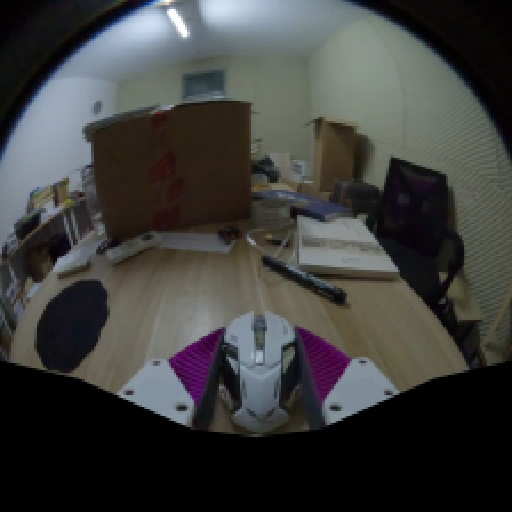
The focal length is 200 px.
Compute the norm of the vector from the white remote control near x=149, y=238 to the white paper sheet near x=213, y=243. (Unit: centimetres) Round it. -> Approximately 15 cm.
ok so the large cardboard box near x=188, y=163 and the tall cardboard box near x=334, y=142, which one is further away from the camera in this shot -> The tall cardboard box.
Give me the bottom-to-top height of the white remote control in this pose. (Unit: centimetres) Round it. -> Approximately 2 cm.
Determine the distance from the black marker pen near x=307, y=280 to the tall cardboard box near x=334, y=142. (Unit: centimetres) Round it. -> Approximately 193 cm.
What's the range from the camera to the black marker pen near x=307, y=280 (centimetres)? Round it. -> Approximately 27 cm.
